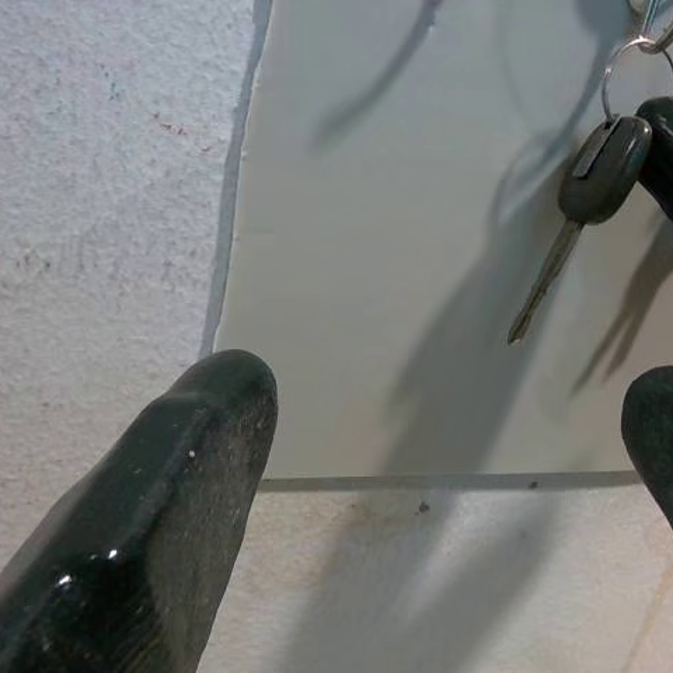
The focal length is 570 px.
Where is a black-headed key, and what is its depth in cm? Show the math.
Location: (599, 181)
Edge pixels: (509, 337), (635, 117)
Size in pixels = √((635 - 509)² + (337 - 117)²) = 254 px
True size ≈ 8.4 cm
Distance = focal length · true size / size in pixels = 570 · 8.4 / 254 = 18.9 cm
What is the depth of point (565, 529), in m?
0.278
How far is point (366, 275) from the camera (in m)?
0.183
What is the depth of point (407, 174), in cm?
17.4
